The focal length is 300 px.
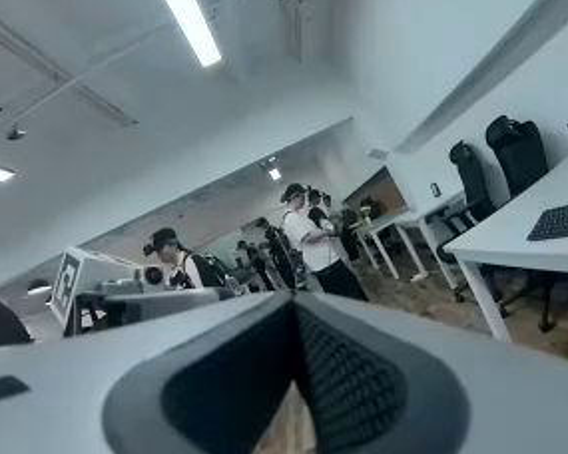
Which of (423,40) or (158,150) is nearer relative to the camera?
(423,40)

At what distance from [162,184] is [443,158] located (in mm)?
3248

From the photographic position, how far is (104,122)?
3.379 metres

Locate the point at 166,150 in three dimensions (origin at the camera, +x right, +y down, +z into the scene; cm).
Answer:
(-150.2, -91.8, 362.5)

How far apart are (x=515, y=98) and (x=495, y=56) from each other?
0.282 metres

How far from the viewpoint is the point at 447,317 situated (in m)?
2.114

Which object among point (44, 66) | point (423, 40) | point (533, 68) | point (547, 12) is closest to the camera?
point (547, 12)

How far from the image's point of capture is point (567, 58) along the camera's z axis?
894 millimetres

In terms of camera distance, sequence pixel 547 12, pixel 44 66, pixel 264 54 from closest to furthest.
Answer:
pixel 547 12 < pixel 44 66 < pixel 264 54

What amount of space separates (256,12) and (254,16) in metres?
0.049

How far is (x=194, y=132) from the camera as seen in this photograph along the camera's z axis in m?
3.588

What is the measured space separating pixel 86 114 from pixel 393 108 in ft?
11.362

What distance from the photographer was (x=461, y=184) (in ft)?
8.141

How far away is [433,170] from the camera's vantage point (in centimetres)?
285.6

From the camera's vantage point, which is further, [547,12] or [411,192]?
[411,192]

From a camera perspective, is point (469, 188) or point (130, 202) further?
point (130, 202)

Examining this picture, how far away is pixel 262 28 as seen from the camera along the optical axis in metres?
2.677

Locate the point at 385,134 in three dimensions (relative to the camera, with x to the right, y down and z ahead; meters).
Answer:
(1.176, -1.041, 3.228)

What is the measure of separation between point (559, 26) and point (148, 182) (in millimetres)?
4138

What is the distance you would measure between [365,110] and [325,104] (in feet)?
1.677

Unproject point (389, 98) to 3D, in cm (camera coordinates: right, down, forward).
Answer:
(103.0, -122.2, 262.0)

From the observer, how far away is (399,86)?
91.37 inches

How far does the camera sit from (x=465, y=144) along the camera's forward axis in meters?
1.996
